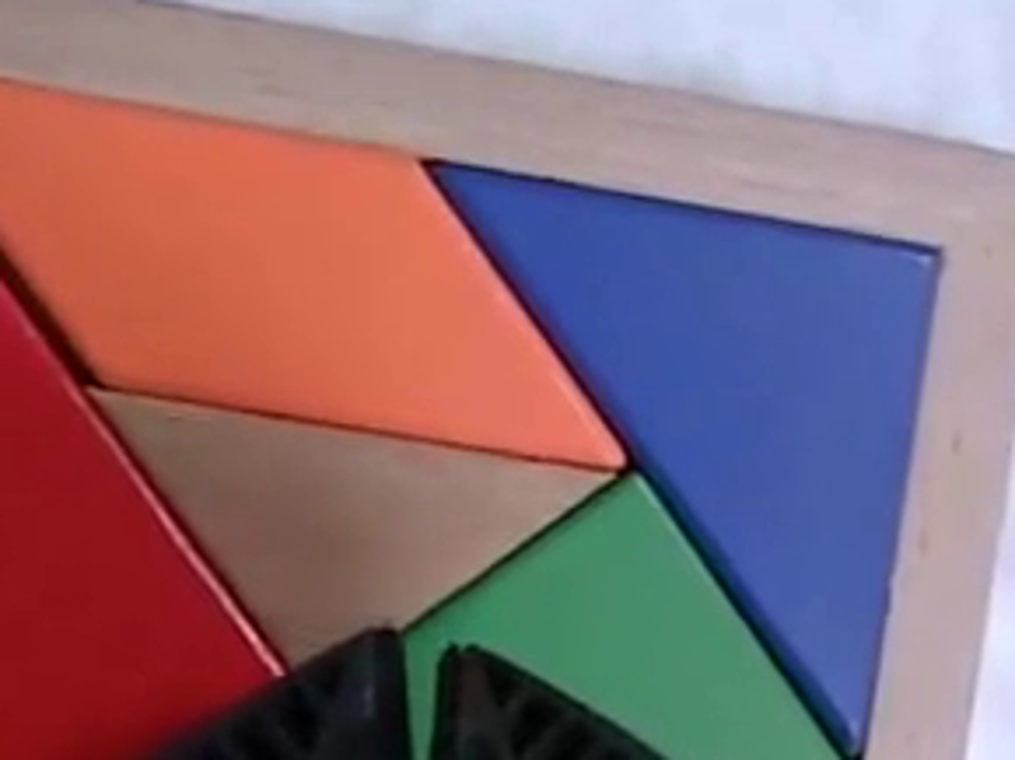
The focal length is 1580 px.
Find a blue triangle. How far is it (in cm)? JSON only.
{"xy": [736, 372], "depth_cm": 14.3}
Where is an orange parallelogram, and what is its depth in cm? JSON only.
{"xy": [243, 260], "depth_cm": 14.3}
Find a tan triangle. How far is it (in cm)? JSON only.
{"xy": [330, 527], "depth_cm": 14.3}
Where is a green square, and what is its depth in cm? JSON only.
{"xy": [649, 667], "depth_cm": 14.3}
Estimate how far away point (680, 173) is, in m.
0.144
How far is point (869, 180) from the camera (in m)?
0.144
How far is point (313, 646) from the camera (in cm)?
14.3
